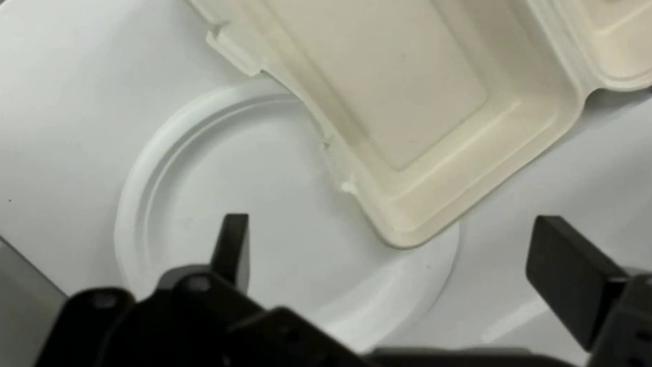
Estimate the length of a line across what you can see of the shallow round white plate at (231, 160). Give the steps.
Actual size ≈ 22.3 cm
Opposite edges: (131, 171), (455, 249)
Size in the image = sqrt((455 - 131)^2 + (249 - 171)^2) = 333 px
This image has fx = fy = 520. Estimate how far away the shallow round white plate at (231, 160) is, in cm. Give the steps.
Depth = focal length * actual size / size in the image = 520 * 22.3 / 333 = 34.8 cm
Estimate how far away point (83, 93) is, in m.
0.321
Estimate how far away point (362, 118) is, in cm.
32.5
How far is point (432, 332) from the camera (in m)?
0.406
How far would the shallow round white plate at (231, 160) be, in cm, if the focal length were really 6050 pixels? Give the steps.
Depth = focal length * actual size / size in the image = 6050 * 22.3 / 333 = 405.2 cm
